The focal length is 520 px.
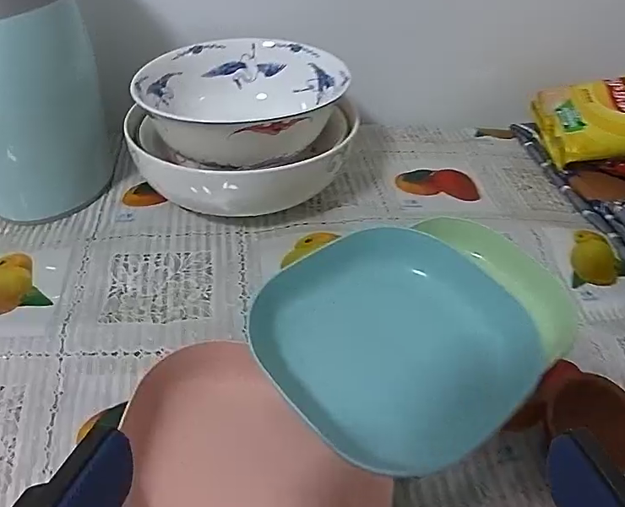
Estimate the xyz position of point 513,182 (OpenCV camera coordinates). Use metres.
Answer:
(0.202, -0.074, 0.493)

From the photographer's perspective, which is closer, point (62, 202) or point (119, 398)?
point (119, 398)

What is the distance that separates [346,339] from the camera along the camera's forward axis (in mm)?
286

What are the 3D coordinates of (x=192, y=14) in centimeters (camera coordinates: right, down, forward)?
(-11.8, -23.2, 45.7)

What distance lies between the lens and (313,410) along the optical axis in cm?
24.8

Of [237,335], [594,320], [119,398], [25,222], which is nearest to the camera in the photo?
[119,398]

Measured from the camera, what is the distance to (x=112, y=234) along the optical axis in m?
0.395

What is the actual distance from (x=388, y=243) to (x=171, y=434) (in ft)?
0.556

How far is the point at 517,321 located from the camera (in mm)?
271

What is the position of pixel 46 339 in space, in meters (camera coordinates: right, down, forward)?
(-0.179, 0.055, 0.313)

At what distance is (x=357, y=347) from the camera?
283 mm

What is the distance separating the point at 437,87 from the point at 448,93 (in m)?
0.016

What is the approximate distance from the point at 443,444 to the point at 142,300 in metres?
0.222

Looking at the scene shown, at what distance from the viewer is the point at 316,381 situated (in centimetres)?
26.8

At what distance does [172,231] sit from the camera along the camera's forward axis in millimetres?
403

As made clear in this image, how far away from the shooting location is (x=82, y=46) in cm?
36.8

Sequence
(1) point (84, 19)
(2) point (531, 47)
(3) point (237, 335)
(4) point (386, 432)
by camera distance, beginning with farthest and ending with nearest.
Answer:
(2) point (531, 47), (1) point (84, 19), (3) point (237, 335), (4) point (386, 432)

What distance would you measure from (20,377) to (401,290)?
0.248 metres

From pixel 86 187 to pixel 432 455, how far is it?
353 mm

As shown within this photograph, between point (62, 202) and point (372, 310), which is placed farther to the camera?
point (62, 202)

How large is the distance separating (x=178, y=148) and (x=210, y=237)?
74 mm

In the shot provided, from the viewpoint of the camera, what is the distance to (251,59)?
47.2 centimetres

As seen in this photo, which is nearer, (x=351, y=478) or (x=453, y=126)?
(x=351, y=478)
